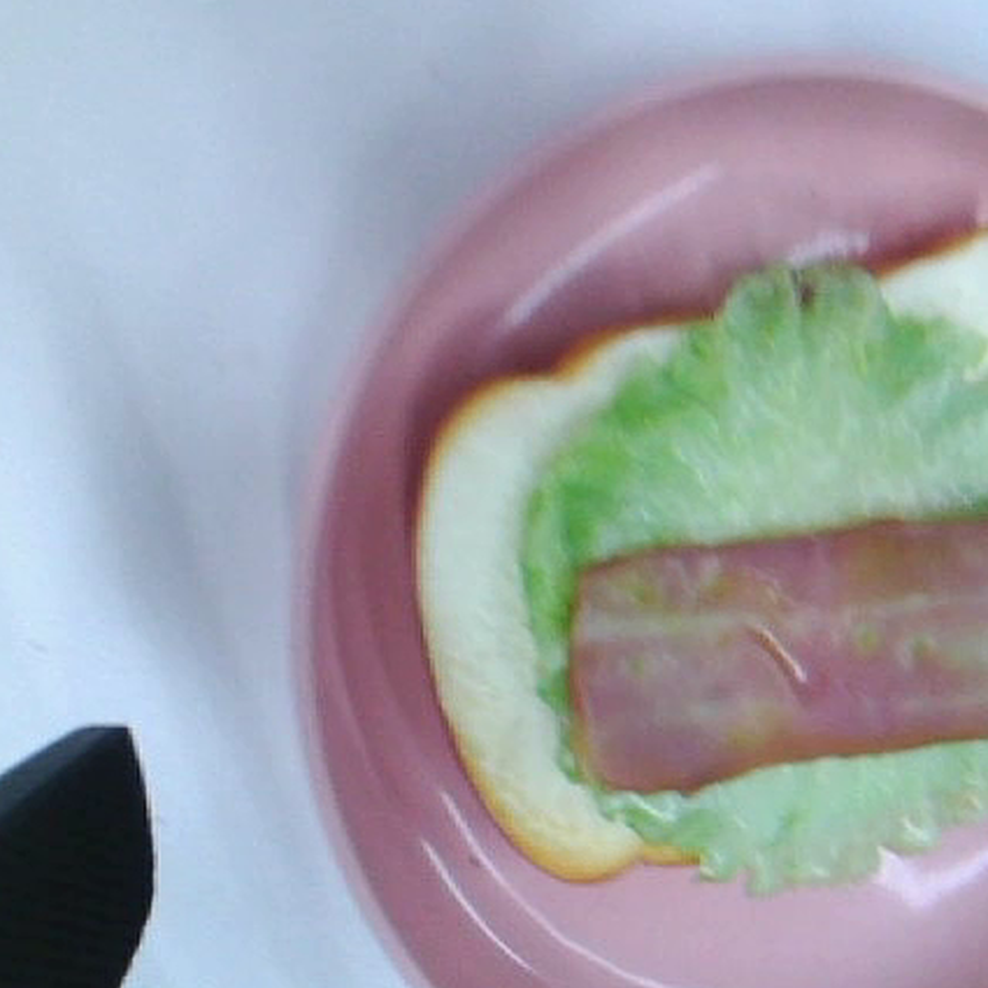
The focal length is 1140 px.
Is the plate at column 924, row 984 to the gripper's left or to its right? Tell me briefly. My answer: right.
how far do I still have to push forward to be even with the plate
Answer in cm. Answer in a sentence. It's 9.6cm.
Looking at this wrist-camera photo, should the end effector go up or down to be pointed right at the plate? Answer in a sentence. It's down.
